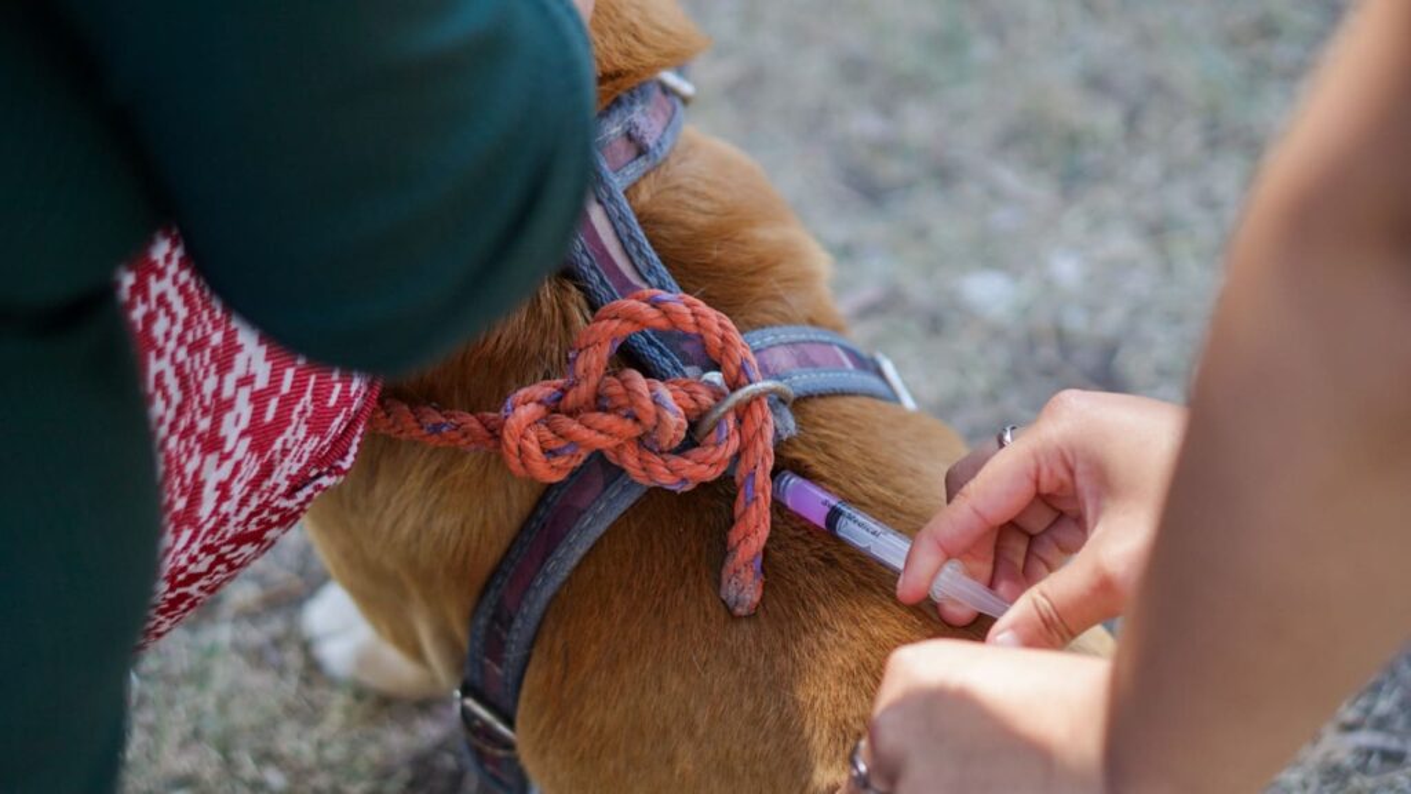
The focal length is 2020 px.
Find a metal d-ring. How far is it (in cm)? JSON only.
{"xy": [737, 400], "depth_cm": 85.2}
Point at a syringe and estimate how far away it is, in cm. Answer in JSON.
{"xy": [879, 541], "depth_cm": 89.5}
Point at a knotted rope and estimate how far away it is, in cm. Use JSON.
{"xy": [631, 422], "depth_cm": 83.4}
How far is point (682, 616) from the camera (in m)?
0.90
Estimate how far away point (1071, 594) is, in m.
0.80
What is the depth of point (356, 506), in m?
0.96
